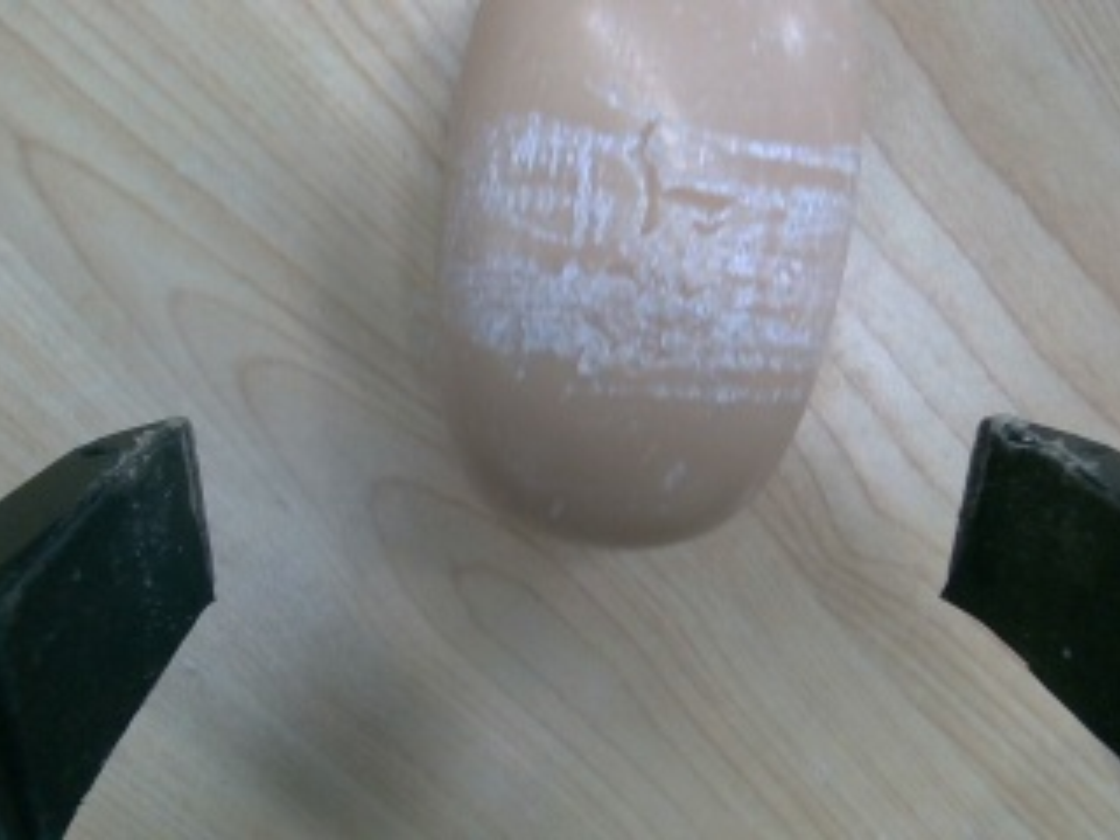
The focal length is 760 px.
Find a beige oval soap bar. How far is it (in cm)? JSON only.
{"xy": [656, 131], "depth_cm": 9.4}
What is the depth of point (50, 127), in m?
0.12
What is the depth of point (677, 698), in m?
0.15
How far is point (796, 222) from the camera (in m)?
0.10
